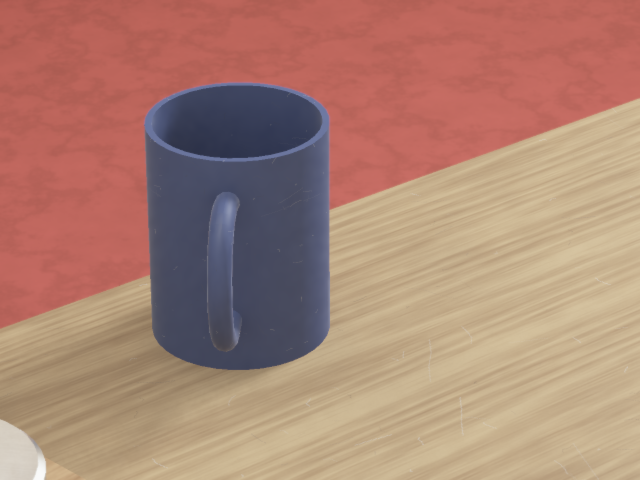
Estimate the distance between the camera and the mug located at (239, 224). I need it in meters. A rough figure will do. Around 1.01 metres.
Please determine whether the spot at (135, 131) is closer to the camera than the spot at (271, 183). No.
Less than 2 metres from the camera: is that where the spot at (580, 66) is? No.
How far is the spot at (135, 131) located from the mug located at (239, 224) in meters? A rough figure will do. Around 2.03 metres.
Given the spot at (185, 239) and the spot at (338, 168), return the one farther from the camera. The spot at (338, 168).
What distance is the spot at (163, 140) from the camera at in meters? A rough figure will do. Around 1.06 metres.
